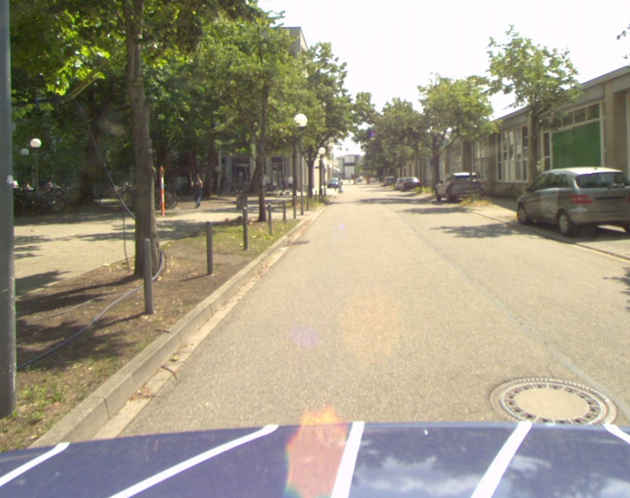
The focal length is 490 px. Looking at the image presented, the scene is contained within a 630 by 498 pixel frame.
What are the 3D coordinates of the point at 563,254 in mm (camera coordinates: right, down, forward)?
(4874, 108, 9301)

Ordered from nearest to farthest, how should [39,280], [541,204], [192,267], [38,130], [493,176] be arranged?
1. [39,280]
2. [192,267]
3. [541,204]
4. [493,176]
5. [38,130]

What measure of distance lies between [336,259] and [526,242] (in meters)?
4.60

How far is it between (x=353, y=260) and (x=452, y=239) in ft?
10.6

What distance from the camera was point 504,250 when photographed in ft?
33.1

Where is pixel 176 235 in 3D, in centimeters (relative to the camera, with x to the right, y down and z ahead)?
(-362, -44, 1365)

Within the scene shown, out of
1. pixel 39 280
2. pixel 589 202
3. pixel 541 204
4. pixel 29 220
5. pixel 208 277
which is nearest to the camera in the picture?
pixel 208 277

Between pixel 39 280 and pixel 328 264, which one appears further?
pixel 328 264

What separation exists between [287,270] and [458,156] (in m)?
36.1

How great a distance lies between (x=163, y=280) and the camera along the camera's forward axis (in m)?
7.87

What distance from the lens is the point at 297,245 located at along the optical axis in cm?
1232

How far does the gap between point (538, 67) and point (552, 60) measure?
503 mm

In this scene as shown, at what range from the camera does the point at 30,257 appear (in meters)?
10.3

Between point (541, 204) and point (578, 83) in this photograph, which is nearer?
point (541, 204)

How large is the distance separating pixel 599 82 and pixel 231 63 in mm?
12792

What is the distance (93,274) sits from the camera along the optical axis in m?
8.33

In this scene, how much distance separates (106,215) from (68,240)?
880 cm

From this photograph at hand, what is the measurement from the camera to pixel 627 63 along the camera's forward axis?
814 cm

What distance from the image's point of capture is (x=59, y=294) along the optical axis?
23.4 feet

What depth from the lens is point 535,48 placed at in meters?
14.2

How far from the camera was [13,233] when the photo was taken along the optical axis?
14.5 m

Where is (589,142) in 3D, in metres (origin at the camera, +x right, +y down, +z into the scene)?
(10.77, -4.13, 17.95)

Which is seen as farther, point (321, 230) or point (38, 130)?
point (38, 130)
